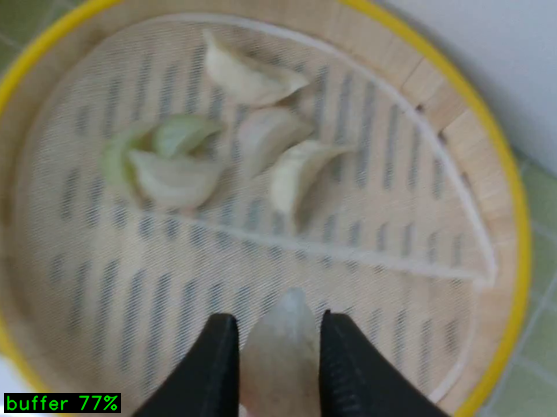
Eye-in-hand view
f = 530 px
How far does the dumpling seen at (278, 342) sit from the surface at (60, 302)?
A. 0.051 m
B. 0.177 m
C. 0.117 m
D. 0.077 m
B.
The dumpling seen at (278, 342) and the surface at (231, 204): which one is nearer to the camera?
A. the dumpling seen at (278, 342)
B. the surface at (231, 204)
A.
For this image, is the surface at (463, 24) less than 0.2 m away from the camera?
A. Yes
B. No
B.
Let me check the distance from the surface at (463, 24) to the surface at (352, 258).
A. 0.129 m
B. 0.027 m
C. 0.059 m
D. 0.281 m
A.
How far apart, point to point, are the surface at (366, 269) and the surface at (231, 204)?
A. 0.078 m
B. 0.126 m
A.
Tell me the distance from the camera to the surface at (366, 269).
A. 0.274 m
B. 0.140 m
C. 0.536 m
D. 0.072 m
A.
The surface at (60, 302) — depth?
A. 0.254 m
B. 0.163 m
A.
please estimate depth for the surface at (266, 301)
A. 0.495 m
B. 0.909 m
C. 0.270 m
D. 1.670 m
C.
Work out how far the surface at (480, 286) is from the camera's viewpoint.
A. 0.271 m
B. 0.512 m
A.
